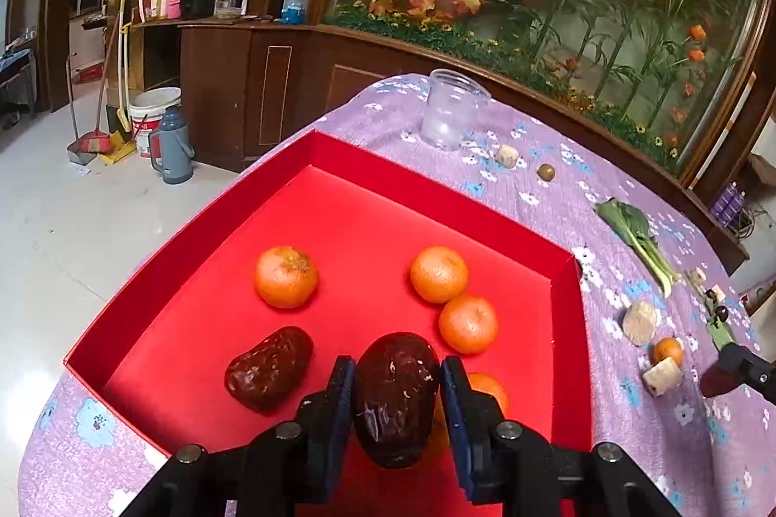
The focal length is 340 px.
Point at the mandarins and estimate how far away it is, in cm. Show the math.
Location: (468, 322)
Endpoints: (452, 300), (485, 350)
Size in the image = √((485 − 452)² + (350 − 300)²) = 60 px
Actual size ≈ 3.3 cm
Distance = focal length × actual size ÷ size in the image = 340 × 3.3 ÷ 60 = 18.7 cm
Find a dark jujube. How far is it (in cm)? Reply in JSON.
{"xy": [394, 396], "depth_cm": 10.0}
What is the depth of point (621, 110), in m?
1.097
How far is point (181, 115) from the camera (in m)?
1.134
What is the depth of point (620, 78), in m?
1.010
